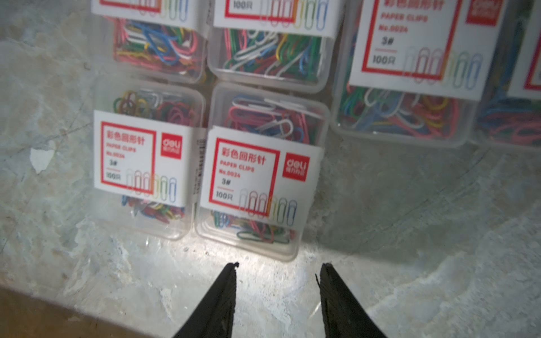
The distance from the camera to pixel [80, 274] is 13.6 cm.
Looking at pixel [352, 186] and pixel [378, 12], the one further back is pixel [352, 186].
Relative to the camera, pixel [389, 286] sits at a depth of 11.0 cm.
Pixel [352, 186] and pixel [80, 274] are 19.4 cm apart.
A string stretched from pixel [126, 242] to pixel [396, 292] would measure 17.2 cm.
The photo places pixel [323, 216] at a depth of 10.8 cm.
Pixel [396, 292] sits 11.0 cm from the camera.
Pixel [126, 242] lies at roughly 12.7 cm from the camera.
